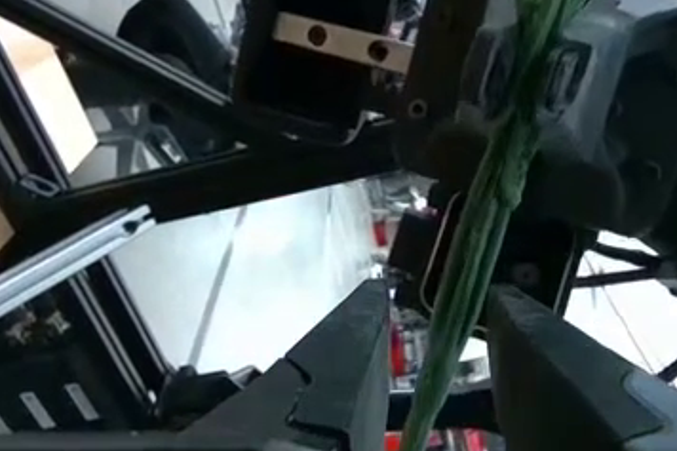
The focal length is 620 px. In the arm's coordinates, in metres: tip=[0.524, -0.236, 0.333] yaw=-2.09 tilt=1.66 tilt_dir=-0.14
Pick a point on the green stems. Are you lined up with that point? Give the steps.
Green stems: pixel (508, 128)
Going straight down, the gripper lands: left of the picture
Offset right in the picture ~ -0.029 m (measured in the arm's xy plane; from this camera angle, the point appears right of the landing spot)
Offset up in the picture ~ -0.003 m
Picture right, in the arm's axes = (cos(yaw), sin(yaw)) = (cos(-2.09), sin(-2.09)) = (-0.496, -0.868)
Picture up, in the arm's axes = (-sin(yaw), cos(yaw)) = (0.868, -0.496)
Move = offset right * picture right + offset up * picture up = -0.029 * (-0.496, -0.868) + (-0.003) * (0.868, -0.496) = (0.012, 0.027) m
New position = tip + move = (0.524, -0.236) + (0.012, 0.027) = (0.536, -0.209) m
Distance to move = sqrt(0.012**2 + 0.027**2) = 0.030 m
Lined up (within 0.02 m)? 0.030 >= 0.02, so no
